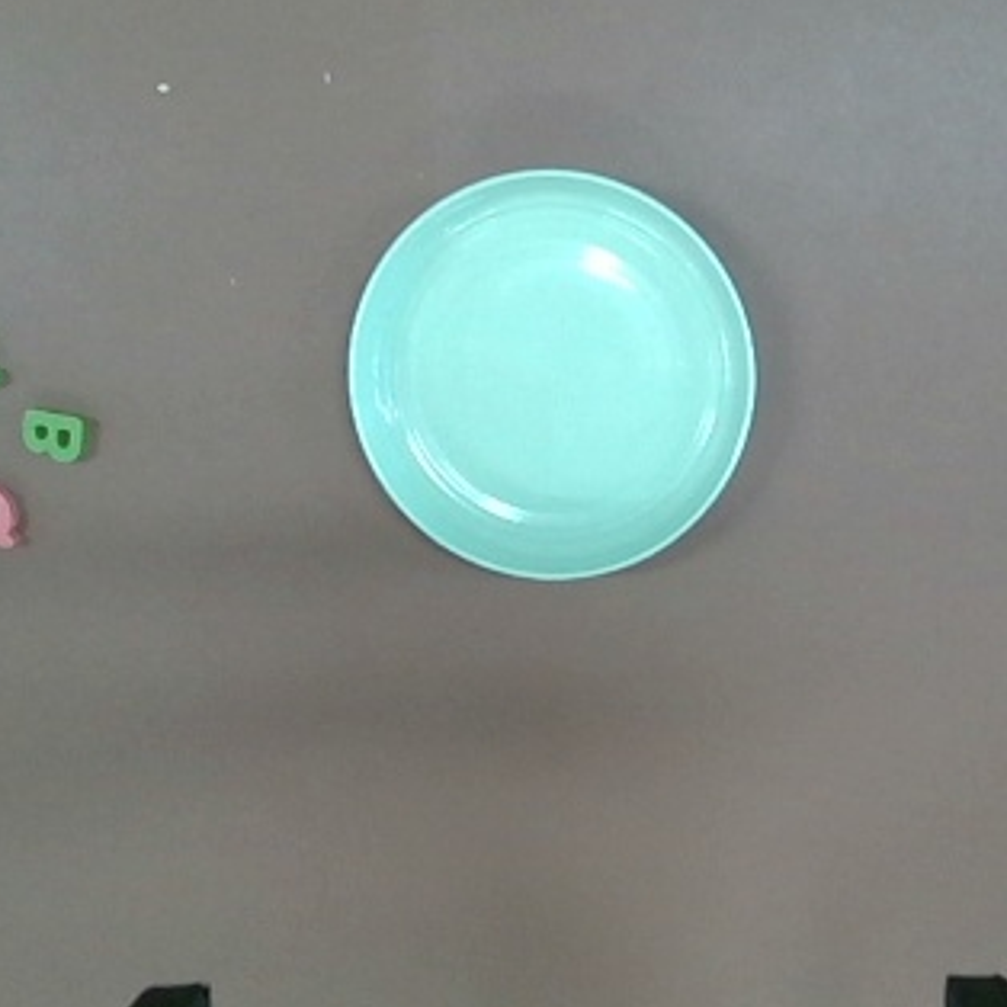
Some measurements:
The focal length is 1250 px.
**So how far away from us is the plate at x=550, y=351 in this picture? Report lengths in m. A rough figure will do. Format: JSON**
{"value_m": 0.62}

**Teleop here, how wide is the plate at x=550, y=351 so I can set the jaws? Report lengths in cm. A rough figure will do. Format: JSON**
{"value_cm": 20}

